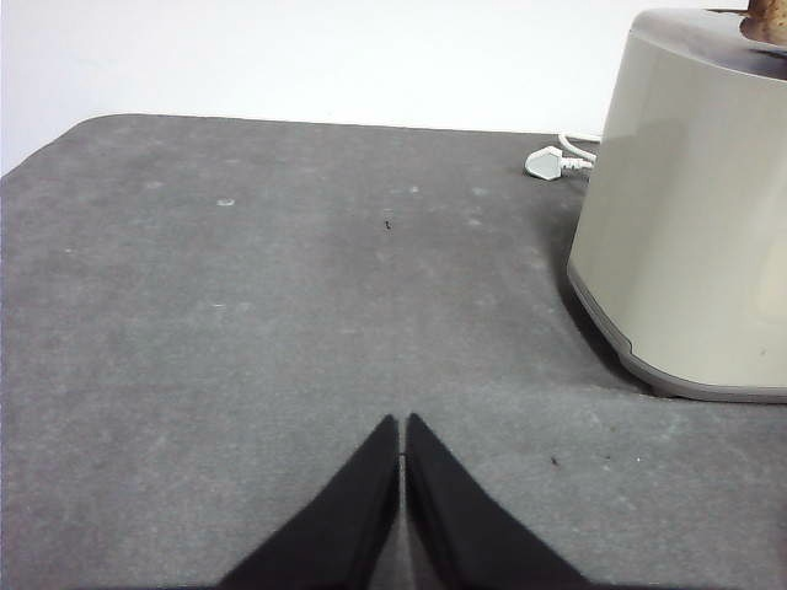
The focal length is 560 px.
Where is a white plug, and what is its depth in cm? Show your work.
Position in the image: (545, 165)
Edges: (553, 146), (561, 174)
Size in the image = √((561 − 553)² + (174 − 146)²) = 29 px
Physical size ≈ 3.1 cm
Distance = focal length × physical size / size in the image = 560 × 3.1 / 29 = 59.9 cm
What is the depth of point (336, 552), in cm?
7.4
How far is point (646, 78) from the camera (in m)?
0.284
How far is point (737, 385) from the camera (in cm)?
29.2
